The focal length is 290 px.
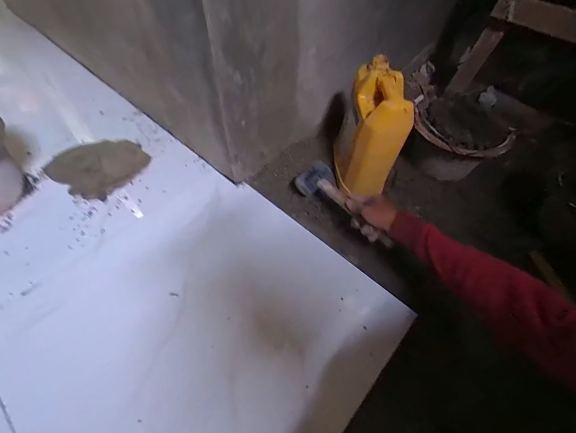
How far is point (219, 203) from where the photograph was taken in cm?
68.8

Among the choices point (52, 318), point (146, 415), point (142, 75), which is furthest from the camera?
point (142, 75)

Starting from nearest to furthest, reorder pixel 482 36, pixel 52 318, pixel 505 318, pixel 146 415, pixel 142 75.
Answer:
pixel 505 318 < pixel 146 415 < pixel 52 318 < pixel 142 75 < pixel 482 36

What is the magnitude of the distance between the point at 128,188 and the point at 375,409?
71.4 centimetres

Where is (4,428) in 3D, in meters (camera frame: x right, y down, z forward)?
(-0.440, 0.329, 0.452)

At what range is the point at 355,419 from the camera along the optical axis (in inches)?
18.89

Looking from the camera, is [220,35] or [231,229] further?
[231,229]

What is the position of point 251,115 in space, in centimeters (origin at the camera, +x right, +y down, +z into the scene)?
(-7.9, -22.1, 63.4)

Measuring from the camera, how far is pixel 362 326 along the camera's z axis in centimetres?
55.3

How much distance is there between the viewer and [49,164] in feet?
2.513

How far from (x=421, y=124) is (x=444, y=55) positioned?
2.008ft

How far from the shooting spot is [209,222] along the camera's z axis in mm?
647

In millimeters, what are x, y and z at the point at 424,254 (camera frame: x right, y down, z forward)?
(227, 63, 483)

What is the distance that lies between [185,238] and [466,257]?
1.739 feet

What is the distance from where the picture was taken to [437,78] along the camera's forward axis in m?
1.196

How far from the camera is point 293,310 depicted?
56.9cm

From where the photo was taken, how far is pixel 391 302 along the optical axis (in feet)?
1.889

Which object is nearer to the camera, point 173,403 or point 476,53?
point 173,403

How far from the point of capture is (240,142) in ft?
2.139

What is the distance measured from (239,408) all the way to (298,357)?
12.5 centimetres

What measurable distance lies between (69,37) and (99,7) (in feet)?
1.288

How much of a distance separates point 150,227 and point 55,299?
0.218 metres
